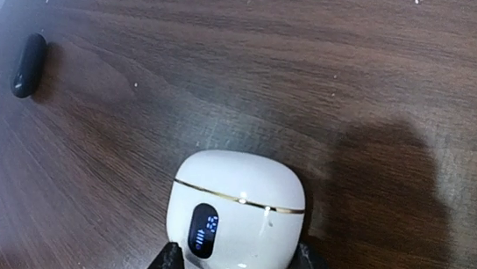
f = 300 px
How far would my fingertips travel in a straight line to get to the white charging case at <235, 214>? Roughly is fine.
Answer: about 2 cm
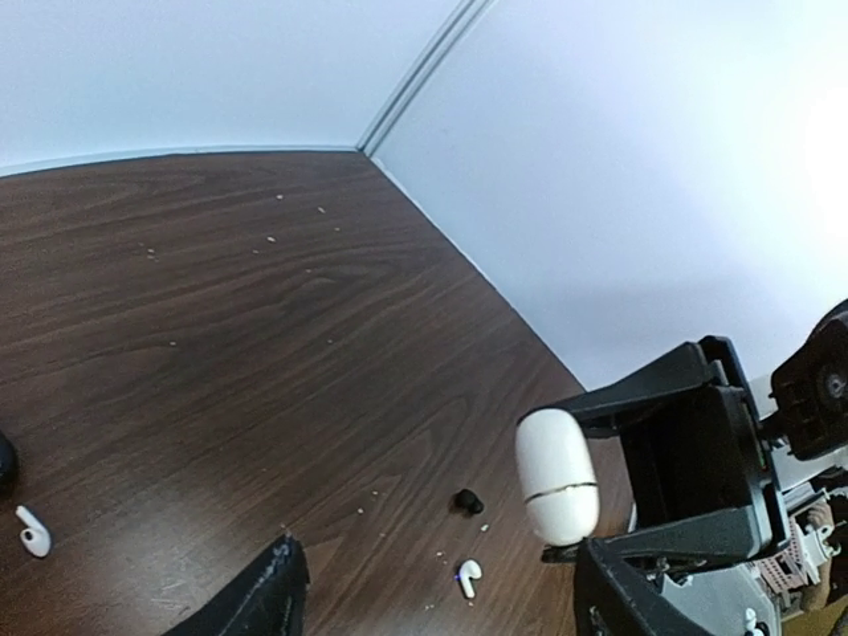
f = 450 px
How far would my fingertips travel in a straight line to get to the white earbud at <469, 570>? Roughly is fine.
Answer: about 27 cm
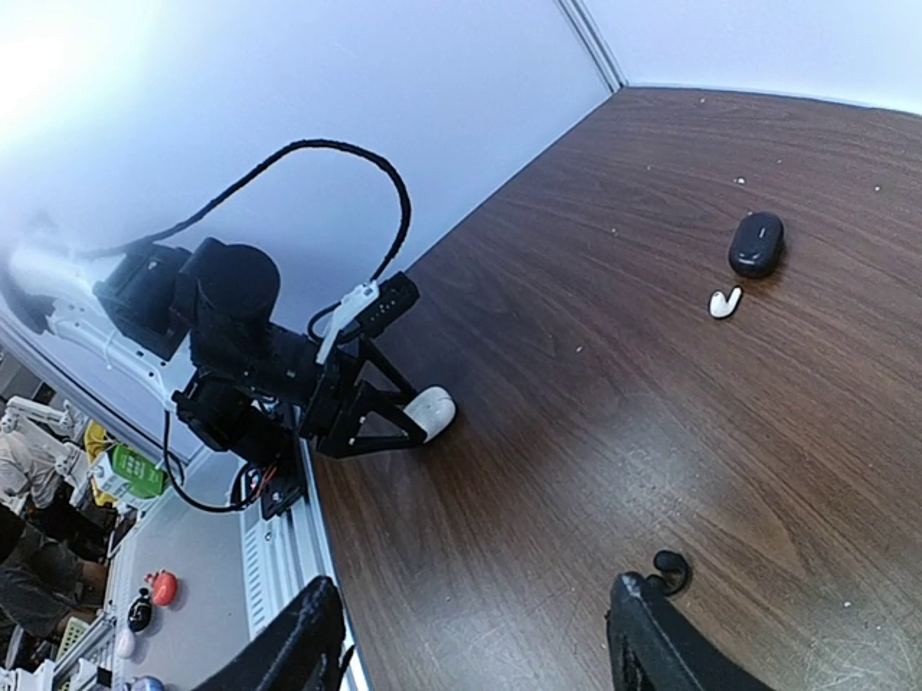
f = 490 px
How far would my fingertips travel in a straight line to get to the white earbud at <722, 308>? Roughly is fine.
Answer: about 31 cm
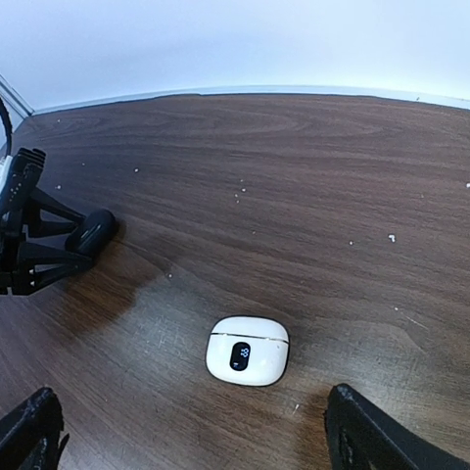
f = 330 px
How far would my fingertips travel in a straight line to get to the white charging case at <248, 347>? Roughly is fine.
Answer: about 11 cm
